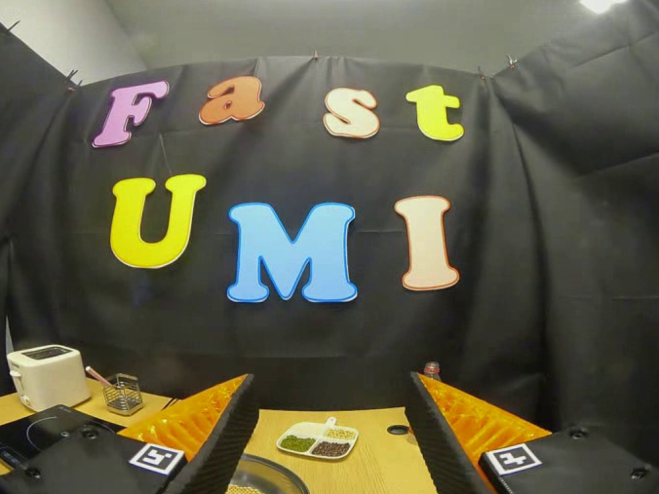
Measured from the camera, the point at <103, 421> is 16.9 in away.
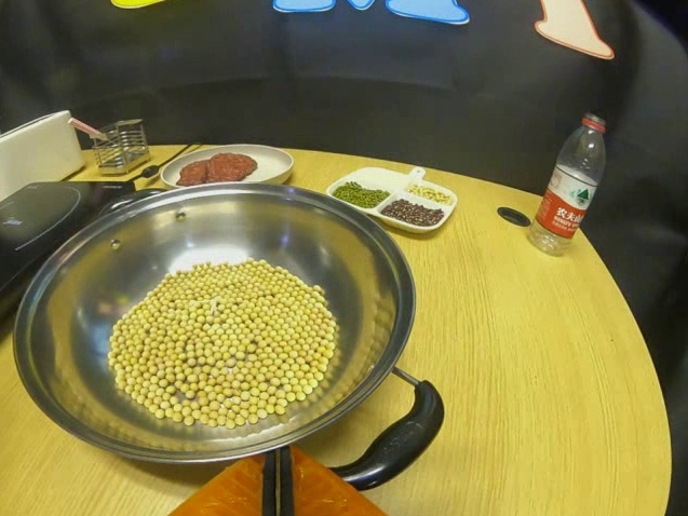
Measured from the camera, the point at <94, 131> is 18.9 in away.
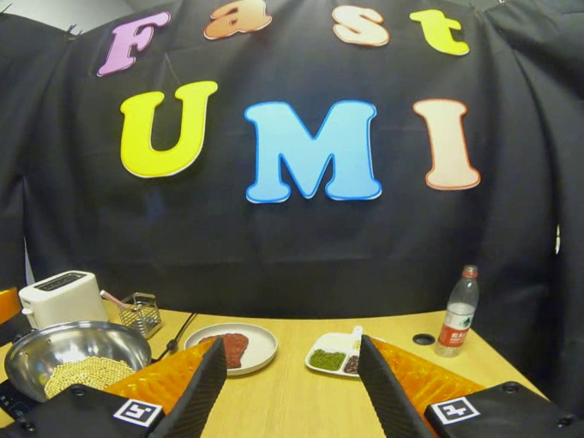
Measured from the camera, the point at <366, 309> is 28.7 in away.
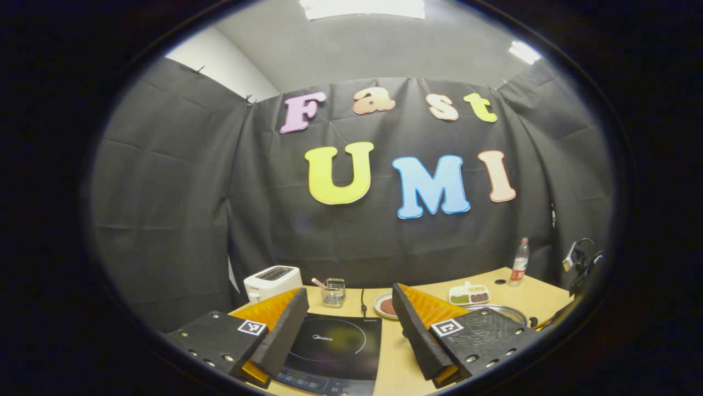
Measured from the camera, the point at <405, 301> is 4.4 in away.
